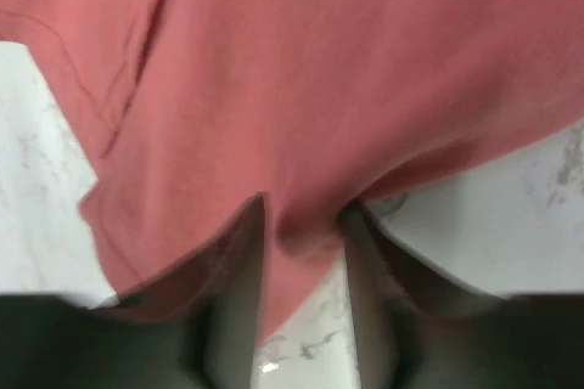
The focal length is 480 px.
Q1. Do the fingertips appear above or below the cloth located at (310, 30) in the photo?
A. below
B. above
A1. A.

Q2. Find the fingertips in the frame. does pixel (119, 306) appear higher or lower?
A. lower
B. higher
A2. A.

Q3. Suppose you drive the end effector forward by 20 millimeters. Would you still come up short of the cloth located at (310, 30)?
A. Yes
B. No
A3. A.

